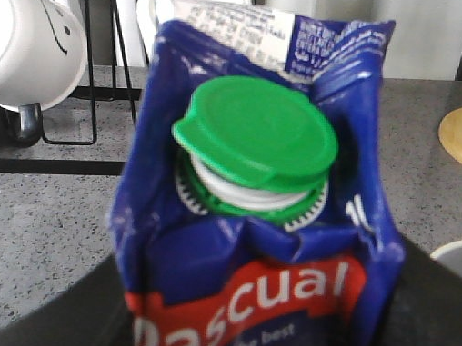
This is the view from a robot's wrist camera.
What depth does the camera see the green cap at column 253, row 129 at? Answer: about 0.079 metres
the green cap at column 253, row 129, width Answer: about 0.027 metres
